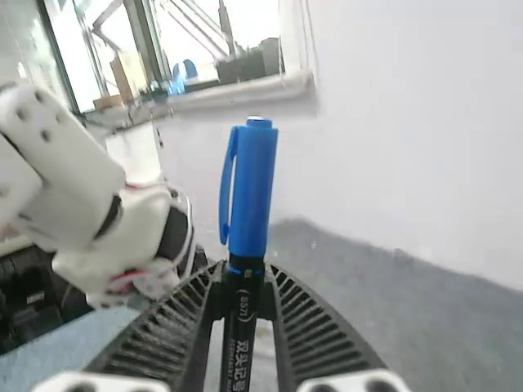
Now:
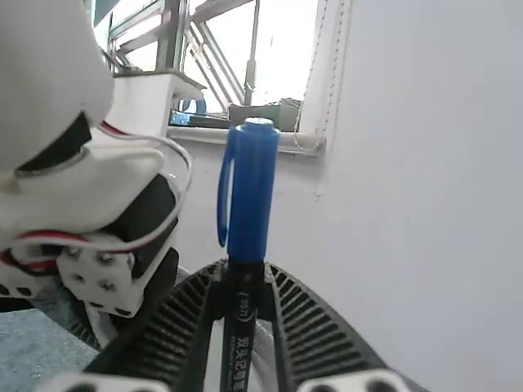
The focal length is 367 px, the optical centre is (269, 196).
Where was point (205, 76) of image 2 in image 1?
[183, 27]
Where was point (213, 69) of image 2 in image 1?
[188, 17]
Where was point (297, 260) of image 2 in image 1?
[317, 190]
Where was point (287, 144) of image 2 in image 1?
[275, 89]
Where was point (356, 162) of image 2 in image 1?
[344, 89]
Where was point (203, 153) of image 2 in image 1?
[206, 114]
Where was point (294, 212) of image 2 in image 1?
[302, 149]
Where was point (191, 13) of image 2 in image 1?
out of view
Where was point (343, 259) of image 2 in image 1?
[355, 179]
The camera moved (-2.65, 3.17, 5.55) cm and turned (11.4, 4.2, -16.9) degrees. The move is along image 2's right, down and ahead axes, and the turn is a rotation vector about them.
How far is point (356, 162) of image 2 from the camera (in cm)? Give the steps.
In image 1: (344, 89)
Lens distortion: small
Without the rotation = (344, 89) rotated by (-11.4, -4.2, 16.9) degrees = (331, 186)
Parallax in x = 331 - 356 = -25 px
Pixels from centre = 331 - 269 = 62 px
Depth = (focal length * move right - pixels from centre * move ahead) / parallax = (367 * (-2.65) - 62 * 5.55) / (-25) = (-972.55 - 344.1) / (-25) = -1316.65 / (-25) = 52.7 cm
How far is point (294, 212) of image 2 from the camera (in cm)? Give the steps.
In image 1: (302, 149)
Lens distortion: small
Without the rotation = (302, 149) rotated by (-11.4, -4.2, 16.9) degrees = (277, 229)
Parallax in x = 277 - 294 = -17 px
Pixels from centre = 277 - 269 = 8 px
Depth = (focal length * move right - pixels from centre * move ahead) / parallax = (367 * (-2.65) - 8 * 5.55) / (-17) = (-972.55 - 44.4) / (-17) = -1016.95 / (-17) = 59.8 cm
